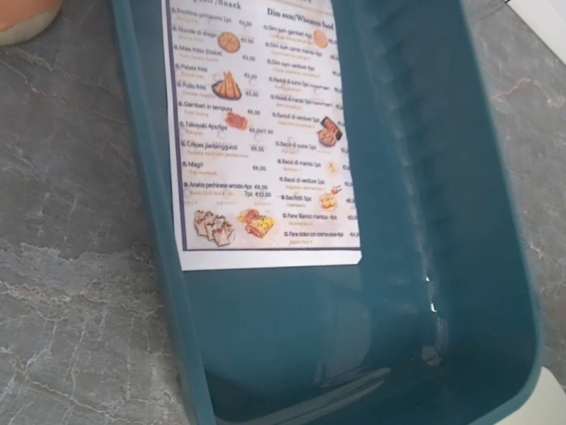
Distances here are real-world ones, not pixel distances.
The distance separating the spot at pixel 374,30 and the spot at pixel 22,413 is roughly 35.7 cm.
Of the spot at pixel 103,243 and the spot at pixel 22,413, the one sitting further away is the spot at pixel 103,243.
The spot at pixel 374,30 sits 37.3 cm from the camera.
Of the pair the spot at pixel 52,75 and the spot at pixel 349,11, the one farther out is the spot at pixel 349,11.
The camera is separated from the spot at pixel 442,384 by 30.4 cm.
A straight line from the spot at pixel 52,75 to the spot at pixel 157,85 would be 6.2 cm long.
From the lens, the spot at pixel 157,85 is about 26.6 cm away.
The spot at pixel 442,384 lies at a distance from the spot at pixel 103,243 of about 24.4 cm.
